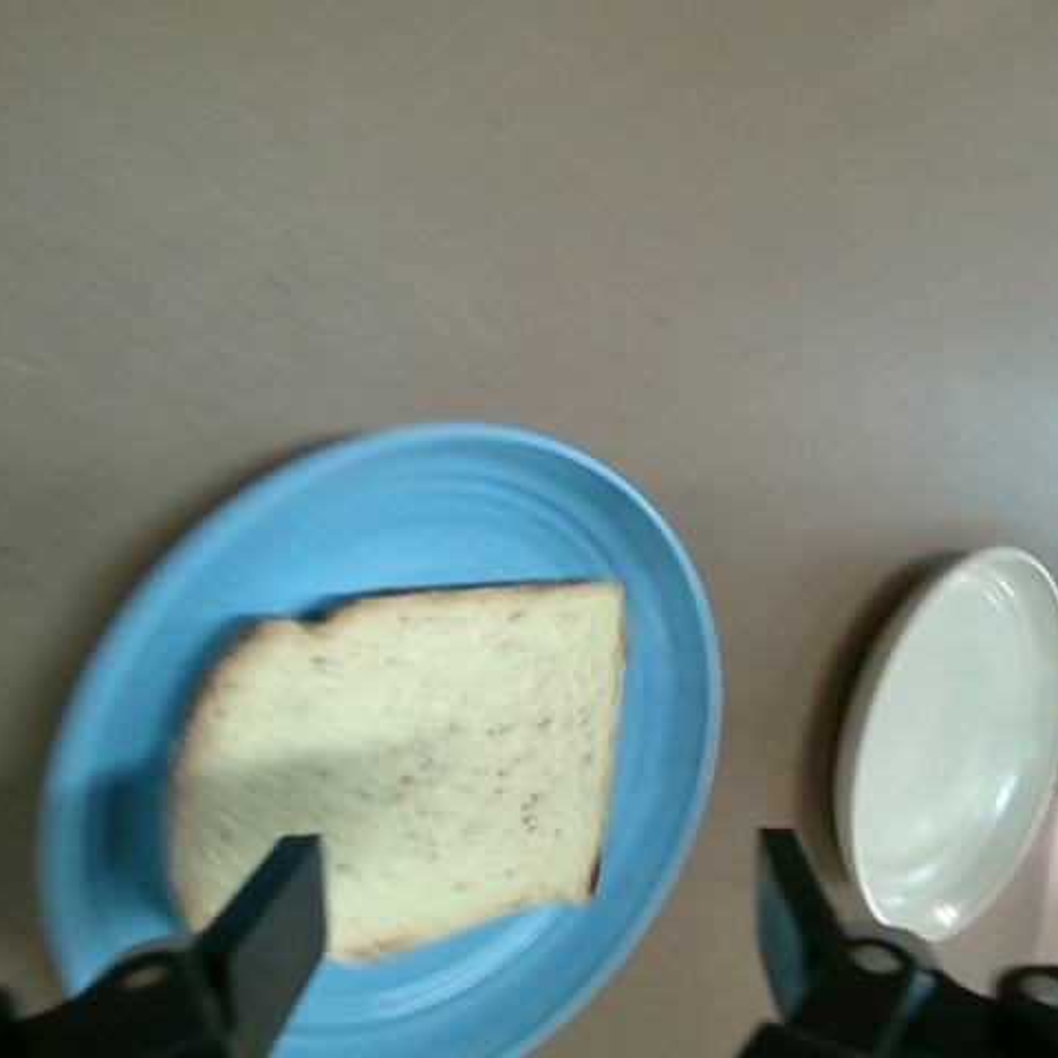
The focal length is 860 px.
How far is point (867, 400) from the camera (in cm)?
37.7
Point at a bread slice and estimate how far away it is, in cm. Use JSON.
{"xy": [422, 728], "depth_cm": 23.6}
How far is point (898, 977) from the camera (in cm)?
10.4
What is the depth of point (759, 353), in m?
0.332
